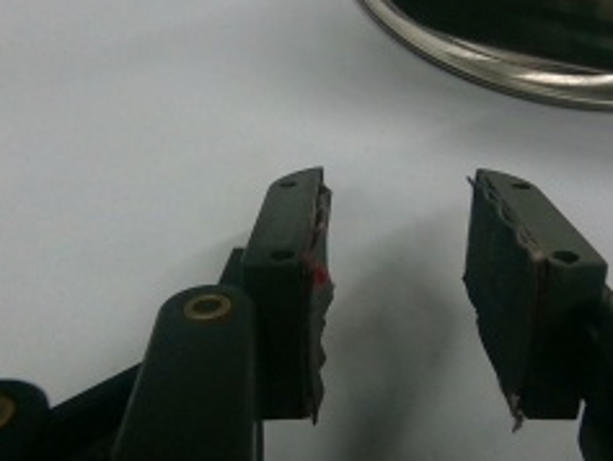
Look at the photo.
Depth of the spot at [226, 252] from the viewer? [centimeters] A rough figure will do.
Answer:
13 cm.
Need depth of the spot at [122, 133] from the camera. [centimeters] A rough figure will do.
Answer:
Approximately 15 cm.
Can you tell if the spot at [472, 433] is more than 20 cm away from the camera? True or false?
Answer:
False
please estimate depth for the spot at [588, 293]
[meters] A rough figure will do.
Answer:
Approximately 0.06 m.
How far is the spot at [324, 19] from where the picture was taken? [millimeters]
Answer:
That's 164 mm.
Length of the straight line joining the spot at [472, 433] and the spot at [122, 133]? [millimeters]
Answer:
Close to 108 mm.
